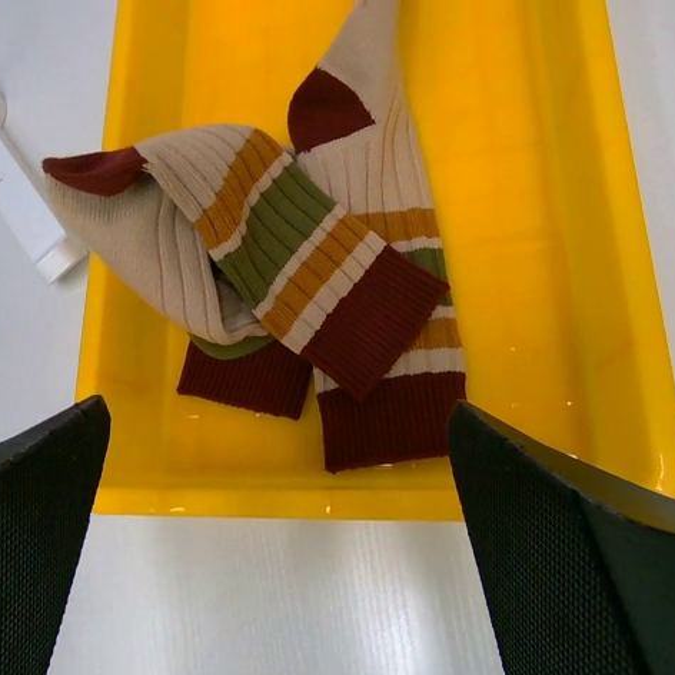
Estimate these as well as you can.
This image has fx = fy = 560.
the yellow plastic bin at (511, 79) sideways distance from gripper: Right: 4.9 inches
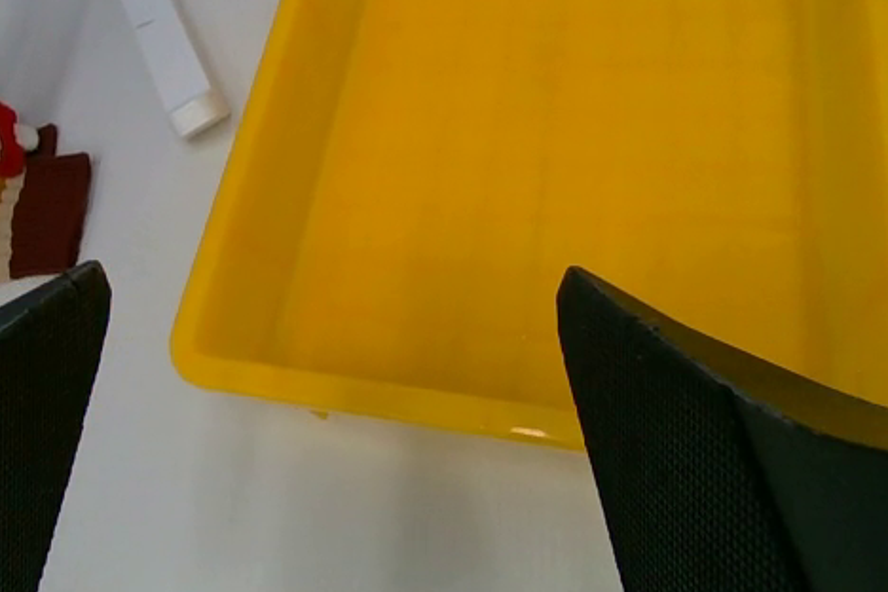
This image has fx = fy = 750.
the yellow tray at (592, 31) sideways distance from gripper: Right: 4.8 inches
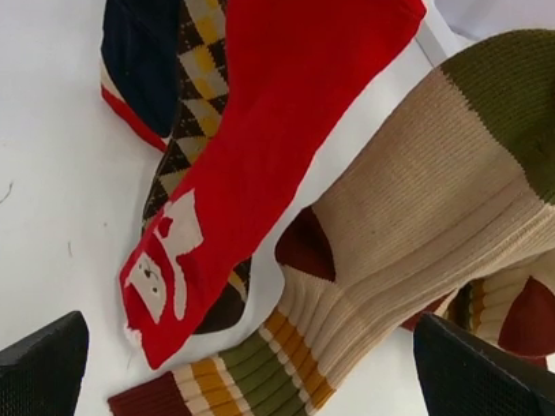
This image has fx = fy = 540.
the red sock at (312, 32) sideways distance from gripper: Right: 0.8 inches
